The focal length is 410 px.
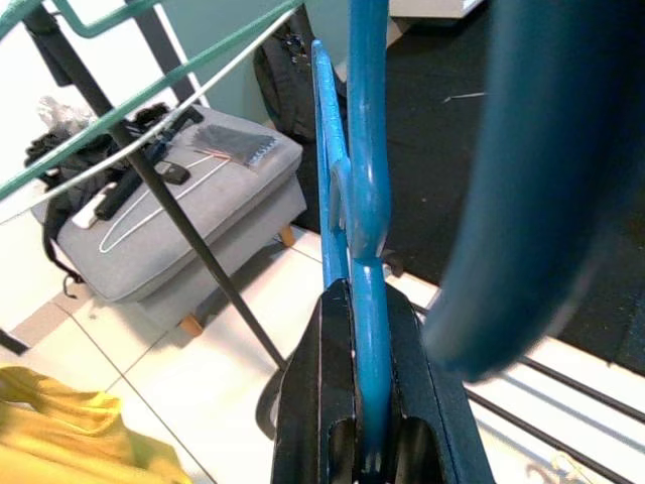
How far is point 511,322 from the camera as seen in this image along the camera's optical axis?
0.066 m

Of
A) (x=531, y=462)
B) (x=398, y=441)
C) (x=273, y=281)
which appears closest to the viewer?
(x=398, y=441)

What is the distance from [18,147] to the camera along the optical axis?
103.0 cm

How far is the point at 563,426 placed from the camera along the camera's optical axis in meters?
0.753

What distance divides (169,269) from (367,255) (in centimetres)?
85.1

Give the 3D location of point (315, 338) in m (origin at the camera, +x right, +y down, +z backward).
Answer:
(-0.001, 0.019, -0.078)

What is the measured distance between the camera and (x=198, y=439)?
2.988 ft

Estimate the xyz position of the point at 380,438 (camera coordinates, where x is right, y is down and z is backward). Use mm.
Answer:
(9, 33, -66)

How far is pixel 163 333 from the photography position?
3.709 feet

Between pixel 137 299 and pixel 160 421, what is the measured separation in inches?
12.64

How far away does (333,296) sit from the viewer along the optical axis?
8.6 centimetres

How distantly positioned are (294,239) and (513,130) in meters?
1.206

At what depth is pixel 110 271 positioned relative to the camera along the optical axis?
32.68 inches

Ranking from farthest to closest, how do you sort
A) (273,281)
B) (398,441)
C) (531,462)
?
(273,281)
(531,462)
(398,441)

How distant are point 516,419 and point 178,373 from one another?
0.773 m

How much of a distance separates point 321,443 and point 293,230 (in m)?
1.244

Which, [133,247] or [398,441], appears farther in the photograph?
[133,247]

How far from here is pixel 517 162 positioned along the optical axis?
0.064 metres

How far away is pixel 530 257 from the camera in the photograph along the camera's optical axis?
0.208 ft

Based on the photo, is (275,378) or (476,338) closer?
(476,338)

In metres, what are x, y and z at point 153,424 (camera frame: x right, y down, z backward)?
(-0.394, 0.435, -0.956)

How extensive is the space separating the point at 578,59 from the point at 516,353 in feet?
0.163

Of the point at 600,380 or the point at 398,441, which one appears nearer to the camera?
the point at 398,441
